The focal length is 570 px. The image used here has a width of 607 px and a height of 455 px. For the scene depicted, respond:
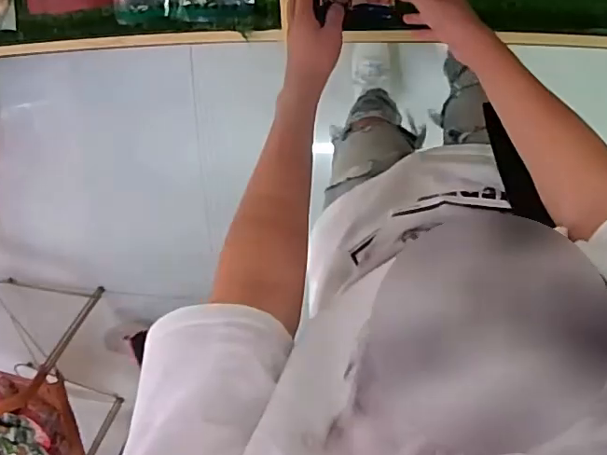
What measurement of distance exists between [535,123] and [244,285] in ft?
0.929

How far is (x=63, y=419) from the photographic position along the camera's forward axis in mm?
1578

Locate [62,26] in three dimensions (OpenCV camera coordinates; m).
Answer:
(-0.380, -0.295, 0.787)

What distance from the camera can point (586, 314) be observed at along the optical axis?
10.96 inches

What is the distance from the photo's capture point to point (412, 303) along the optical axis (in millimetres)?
377

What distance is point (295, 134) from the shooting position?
1.794ft

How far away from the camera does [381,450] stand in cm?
26.3

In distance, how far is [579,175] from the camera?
415 millimetres

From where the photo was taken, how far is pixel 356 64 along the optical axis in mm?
1342

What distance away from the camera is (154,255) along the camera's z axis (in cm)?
189.6

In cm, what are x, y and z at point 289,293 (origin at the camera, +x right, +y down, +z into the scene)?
(-1.2, 5.5, 47.9)

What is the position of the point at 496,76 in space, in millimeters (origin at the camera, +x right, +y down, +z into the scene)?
(186, -145, 517)

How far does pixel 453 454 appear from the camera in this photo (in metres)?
0.235
